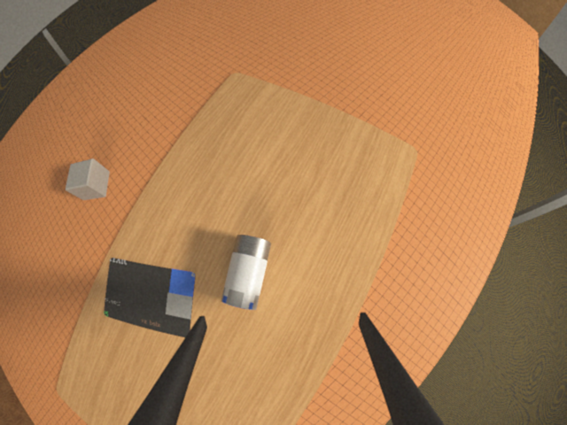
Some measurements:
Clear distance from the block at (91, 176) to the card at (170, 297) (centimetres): 6 centimetres
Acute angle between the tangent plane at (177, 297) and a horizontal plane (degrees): 0°
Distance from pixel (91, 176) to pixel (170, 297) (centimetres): 13 centimetres
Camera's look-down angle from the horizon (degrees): 73°
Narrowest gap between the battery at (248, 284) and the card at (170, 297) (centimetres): 3 centimetres
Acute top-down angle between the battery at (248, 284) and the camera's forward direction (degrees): 11°
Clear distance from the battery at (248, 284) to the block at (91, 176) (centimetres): 14 centimetres
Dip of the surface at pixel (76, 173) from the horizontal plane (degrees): 0°
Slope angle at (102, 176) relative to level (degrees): 90°
